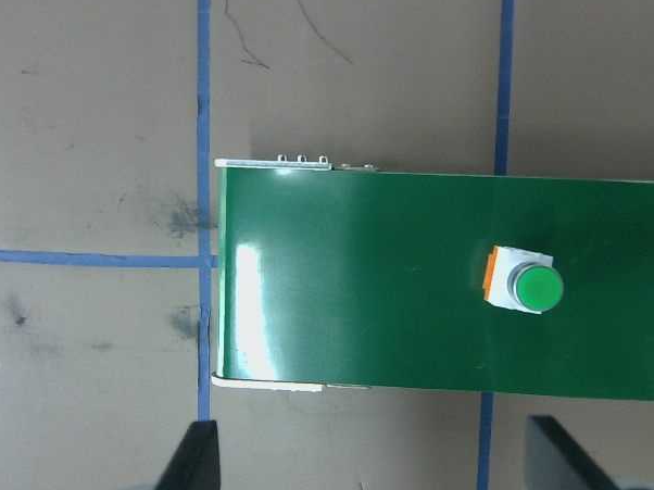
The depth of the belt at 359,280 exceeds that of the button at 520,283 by 51mm.
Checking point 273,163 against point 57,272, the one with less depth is point 273,163.
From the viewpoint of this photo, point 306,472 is 439mm away.
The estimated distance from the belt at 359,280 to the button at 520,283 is 107mm.
